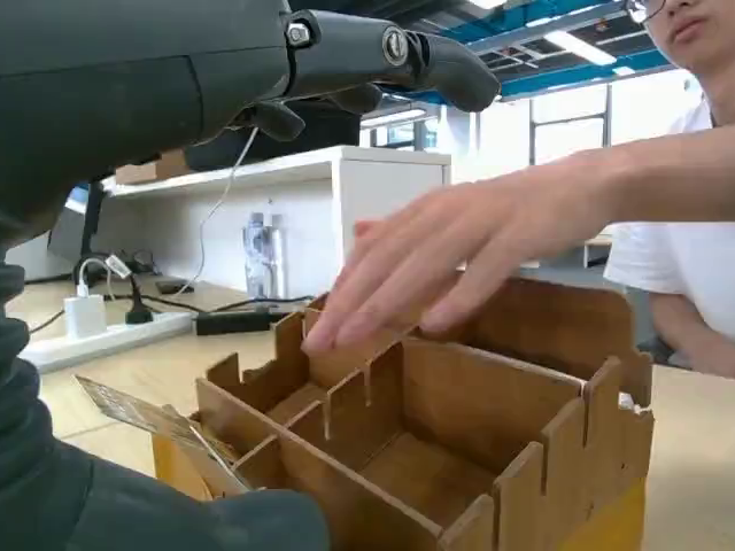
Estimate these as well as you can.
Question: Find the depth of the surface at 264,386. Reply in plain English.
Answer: About 31.7 cm.

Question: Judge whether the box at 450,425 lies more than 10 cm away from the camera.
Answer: Yes.

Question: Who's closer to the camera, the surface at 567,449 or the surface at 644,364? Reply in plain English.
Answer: That would be the surface at 567,449.

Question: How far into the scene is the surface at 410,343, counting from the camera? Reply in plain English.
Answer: Maybe 24.7 cm.

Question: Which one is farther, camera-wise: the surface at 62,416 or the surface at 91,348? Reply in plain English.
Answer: The more distant is the surface at 91,348.

